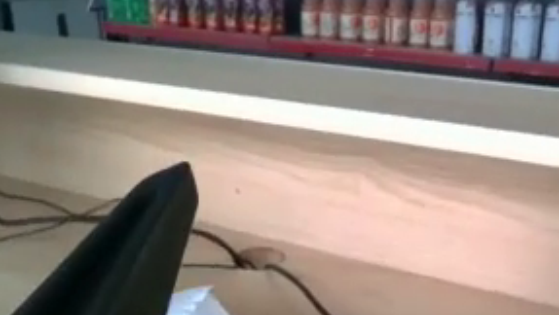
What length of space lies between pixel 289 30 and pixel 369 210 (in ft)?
5.634

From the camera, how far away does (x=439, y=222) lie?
48.3 centimetres

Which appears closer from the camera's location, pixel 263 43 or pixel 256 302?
pixel 256 302

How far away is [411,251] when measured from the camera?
1.674ft

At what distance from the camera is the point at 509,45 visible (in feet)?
5.703

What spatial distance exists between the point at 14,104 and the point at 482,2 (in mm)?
1402

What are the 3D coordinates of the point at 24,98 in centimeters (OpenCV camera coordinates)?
(-26.0, -5.9, 73.3)

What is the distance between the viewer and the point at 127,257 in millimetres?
96

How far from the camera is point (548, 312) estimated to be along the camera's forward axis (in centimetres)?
44.0

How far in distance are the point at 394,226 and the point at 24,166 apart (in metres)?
0.462

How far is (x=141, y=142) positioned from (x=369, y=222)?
24.8 centimetres

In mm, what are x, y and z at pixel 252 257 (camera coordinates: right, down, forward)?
(-22, 90, 568)

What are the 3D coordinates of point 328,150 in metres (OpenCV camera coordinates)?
(0.042, -0.004, 0.524)

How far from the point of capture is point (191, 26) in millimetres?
2169

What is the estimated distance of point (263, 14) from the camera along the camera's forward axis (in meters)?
2.099

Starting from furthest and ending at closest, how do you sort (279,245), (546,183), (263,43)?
1. (263,43)
2. (279,245)
3. (546,183)

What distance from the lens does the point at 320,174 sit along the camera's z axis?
1.756 feet

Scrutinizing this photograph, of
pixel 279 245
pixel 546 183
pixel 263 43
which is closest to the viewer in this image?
pixel 546 183

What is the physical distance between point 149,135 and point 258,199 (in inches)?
5.05

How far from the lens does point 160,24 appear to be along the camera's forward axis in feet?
7.172

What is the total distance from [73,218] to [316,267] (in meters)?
0.262
